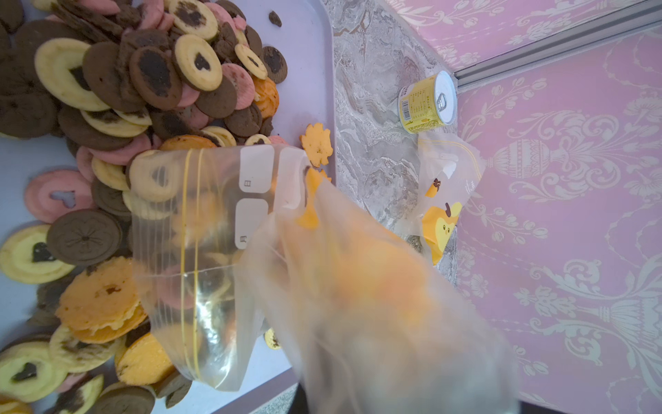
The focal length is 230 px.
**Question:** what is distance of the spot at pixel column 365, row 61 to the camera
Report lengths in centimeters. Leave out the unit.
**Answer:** 32.5

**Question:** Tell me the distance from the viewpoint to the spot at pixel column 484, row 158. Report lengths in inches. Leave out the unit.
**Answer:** 22.2

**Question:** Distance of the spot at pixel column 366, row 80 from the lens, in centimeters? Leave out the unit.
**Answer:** 32.7

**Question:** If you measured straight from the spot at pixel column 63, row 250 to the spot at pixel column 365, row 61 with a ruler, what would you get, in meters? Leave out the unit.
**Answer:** 0.350

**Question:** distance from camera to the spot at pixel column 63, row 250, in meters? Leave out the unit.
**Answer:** 0.128

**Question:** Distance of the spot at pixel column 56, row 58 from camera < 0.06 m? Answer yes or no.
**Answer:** No.

